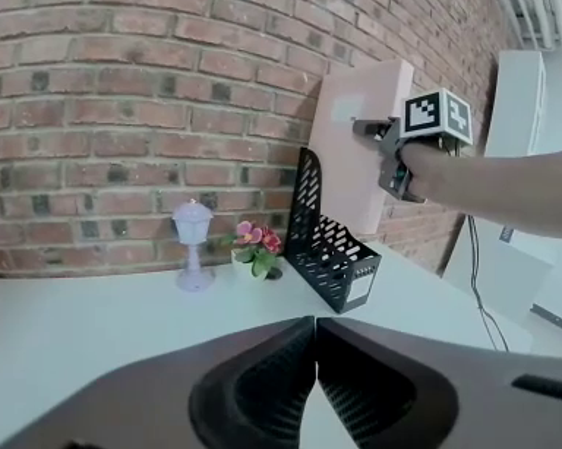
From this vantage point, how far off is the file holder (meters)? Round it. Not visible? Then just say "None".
0.45
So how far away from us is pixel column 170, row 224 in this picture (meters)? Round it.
0.48
